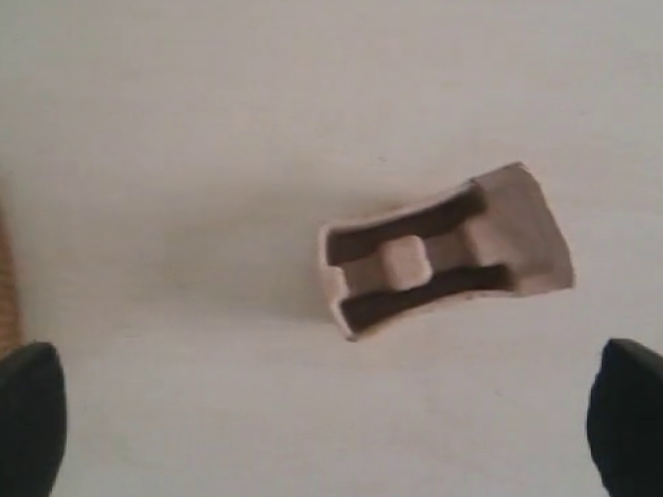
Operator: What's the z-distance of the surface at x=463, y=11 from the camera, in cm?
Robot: Looks like 39.7 centimeters.
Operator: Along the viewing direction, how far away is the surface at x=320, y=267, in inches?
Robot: Roughly 13.9 inches.
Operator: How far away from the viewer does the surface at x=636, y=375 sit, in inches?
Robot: The surface at x=636, y=375 sits about 4.2 inches away.
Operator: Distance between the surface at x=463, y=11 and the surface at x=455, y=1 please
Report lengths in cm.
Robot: Around 0.8 centimeters.
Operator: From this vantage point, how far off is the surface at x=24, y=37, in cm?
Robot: 40.4 centimeters or so.
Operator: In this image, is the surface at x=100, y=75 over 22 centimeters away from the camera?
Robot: Yes.
